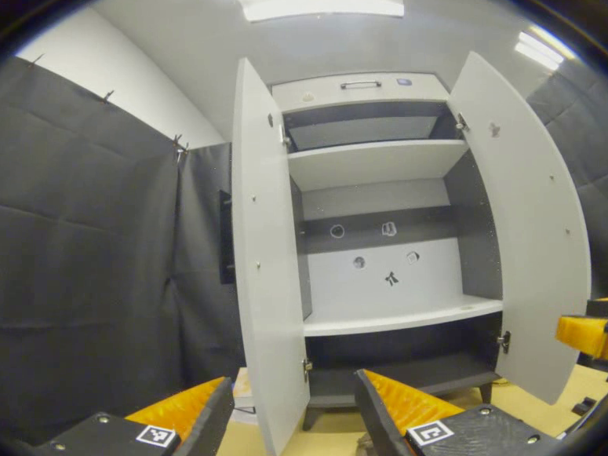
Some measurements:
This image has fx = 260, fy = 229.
What's the distance from my viewpoint to point 439,347? Reply in plain English. Answer: Estimated at 59.6 cm.
So how far away from us is point 289,395 in this picture? Reply in plain English. Answer: Point 289,395 sits about 32.0 cm away.
Which is the far one, point 387,170 or point 280,142? Reply in plain English. Answer: Farther: point 387,170
Tell me if point 388,315 is nearer to the camera than 40 cm. Answer: No
Quick one: depth of point 242,66? Reply in plain English. Answer: 38.8 cm from the camera.
Give me the range from the camera to point 126,294. Reply in plain English. Answer: 79.7 cm, roughly.
